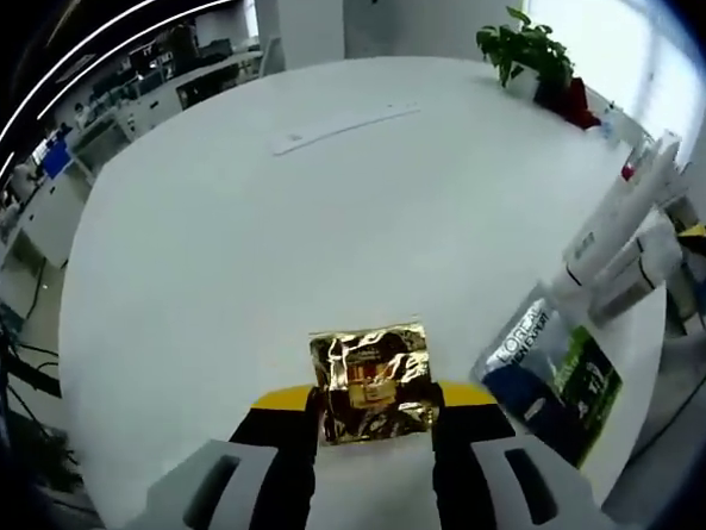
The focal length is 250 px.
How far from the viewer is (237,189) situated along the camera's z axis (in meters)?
0.275

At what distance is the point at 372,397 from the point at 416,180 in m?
0.235

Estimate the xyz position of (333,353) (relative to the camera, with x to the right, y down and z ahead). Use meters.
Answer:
(-0.010, 0.045, 0.122)

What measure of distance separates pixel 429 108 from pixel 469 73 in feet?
2.155

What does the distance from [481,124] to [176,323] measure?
1.803 ft

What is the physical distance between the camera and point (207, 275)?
207mm

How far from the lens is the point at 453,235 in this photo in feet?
0.732

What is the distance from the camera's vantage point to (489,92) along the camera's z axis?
551 mm

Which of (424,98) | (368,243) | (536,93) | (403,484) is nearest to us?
(403,484)

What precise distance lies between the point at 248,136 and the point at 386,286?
13.86 inches

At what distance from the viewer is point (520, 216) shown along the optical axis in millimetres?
238

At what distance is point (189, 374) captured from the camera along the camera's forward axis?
0.509 feet

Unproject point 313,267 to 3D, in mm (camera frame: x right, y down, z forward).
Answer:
(-33, 2, 208)

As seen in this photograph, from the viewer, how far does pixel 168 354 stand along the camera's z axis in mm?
163

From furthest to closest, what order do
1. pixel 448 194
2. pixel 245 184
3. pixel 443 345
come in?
pixel 245 184
pixel 448 194
pixel 443 345

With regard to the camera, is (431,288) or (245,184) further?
(245,184)

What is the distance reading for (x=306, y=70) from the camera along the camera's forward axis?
25.75 inches

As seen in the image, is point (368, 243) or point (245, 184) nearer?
point (368, 243)

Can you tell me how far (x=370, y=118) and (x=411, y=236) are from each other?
0.872 ft

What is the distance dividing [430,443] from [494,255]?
170 millimetres

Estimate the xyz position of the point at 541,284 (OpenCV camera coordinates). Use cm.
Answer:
(17.6, 1.7, 18.8)

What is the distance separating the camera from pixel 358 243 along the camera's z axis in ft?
0.722

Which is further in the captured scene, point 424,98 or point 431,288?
point 424,98
